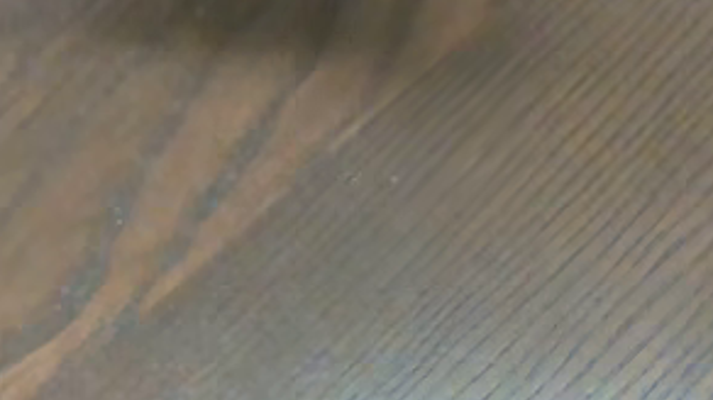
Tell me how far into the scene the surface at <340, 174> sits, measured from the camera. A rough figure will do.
Approximately 0.24 m.
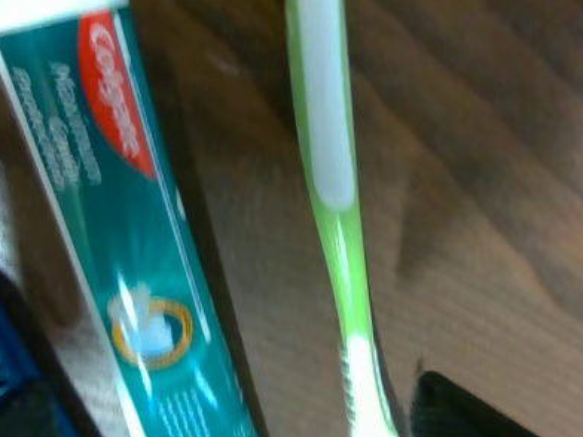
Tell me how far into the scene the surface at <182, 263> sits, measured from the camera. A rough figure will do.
Approximately 0.08 m.
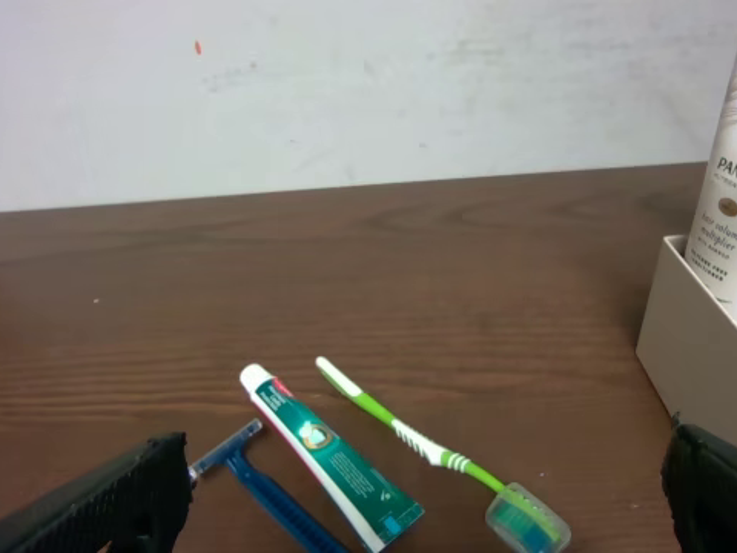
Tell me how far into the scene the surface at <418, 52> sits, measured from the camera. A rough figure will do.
Approximately 0.53 m.
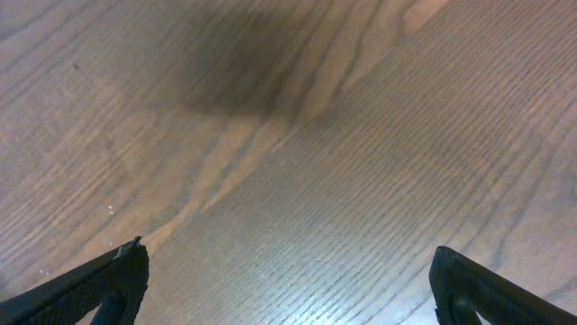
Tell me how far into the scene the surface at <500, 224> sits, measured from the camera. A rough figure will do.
Approximately 0.22 m.
